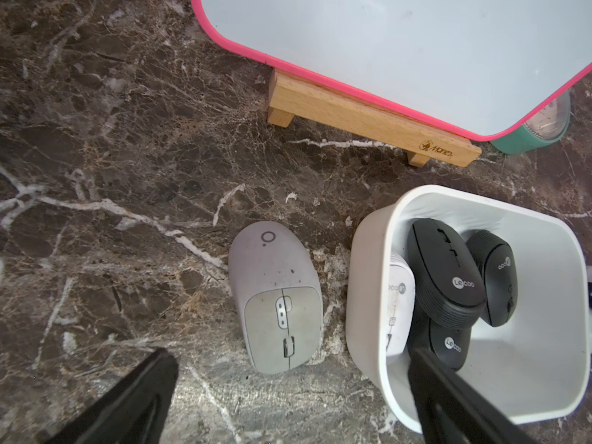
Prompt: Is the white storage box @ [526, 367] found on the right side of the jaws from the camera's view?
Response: yes

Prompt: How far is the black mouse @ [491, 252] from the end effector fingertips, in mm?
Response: 261 mm

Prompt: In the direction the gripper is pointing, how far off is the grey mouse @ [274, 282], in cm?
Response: 7.2 cm

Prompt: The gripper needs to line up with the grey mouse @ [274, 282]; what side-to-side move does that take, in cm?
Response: left: 1.2 cm

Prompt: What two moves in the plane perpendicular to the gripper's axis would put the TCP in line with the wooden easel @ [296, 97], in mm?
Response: right: 3 mm / up: 82 mm

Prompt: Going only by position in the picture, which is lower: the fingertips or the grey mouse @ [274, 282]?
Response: the fingertips

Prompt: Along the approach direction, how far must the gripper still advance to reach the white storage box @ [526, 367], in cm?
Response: 10.8 cm

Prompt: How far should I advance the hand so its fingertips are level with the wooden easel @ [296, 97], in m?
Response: 0.122 m

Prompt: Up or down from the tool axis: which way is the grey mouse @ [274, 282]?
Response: down

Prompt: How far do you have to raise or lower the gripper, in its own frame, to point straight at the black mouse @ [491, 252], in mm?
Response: down: 54 mm

